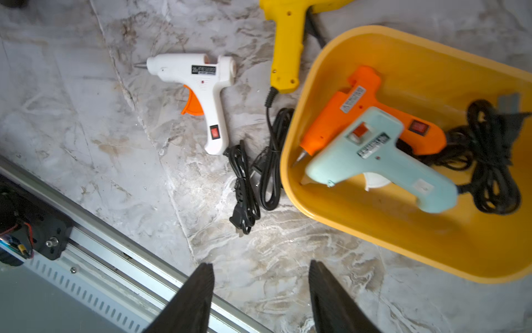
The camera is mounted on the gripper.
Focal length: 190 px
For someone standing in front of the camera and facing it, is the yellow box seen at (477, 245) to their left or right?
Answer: left
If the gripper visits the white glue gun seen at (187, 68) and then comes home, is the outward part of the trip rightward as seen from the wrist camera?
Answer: no
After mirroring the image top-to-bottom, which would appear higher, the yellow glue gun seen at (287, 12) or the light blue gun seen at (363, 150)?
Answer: the light blue gun
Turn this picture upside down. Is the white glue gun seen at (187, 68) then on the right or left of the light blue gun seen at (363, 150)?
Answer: right
